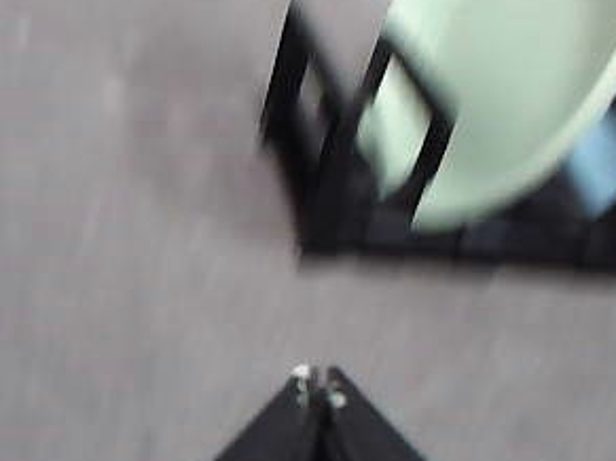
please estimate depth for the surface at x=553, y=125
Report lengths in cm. I'd say 41.0 cm.
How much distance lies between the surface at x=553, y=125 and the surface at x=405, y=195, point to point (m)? Just about 0.077 m.
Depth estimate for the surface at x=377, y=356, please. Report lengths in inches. That's 15.4 in.
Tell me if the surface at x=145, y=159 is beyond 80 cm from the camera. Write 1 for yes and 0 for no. 0
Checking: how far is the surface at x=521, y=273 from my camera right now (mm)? Maybe 473 mm.
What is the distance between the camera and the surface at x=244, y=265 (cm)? The camera is 42.5 cm from the surface at x=244, y=265.
